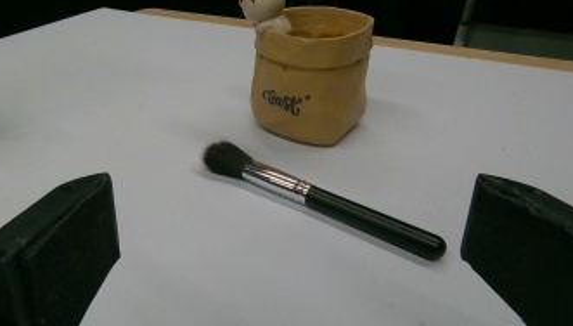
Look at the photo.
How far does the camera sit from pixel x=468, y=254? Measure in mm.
96
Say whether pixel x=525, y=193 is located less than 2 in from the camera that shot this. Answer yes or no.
no
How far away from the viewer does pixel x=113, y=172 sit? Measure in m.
0.250
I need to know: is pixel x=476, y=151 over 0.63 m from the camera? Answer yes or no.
no
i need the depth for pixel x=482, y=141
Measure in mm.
273
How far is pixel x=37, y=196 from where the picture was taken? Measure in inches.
9.0
